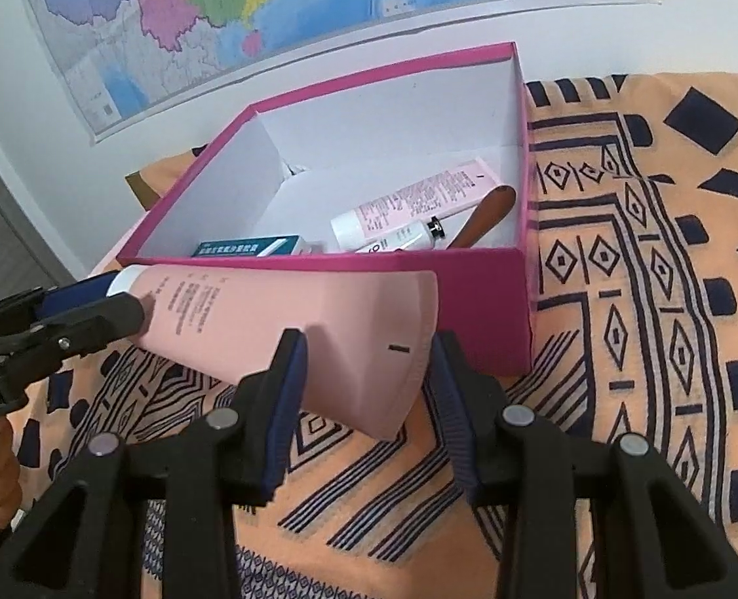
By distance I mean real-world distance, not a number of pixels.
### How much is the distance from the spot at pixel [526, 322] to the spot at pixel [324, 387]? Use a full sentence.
The direct distance between the spot at pixel [526, 322] and the spot at pixel [324, 387] works out to 9.9 centimetres.

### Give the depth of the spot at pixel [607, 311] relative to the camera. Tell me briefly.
The depth of the spot at pixel [607, 311] is 21.7 centimetres.

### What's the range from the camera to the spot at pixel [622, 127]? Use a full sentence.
From the lens, the spot at pixel [622, 127] is about 28.3 centimetres away.

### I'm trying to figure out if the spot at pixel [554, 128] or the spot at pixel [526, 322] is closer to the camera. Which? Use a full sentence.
Looking at the spot at pixel [554, 128] and the spot at pixel [526, 322], what sits nearer the lens is the spot at pixel [526, 322].

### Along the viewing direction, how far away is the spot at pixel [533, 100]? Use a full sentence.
The spot at pixel [533, 100] is at a depth of 31.0 centimetres.

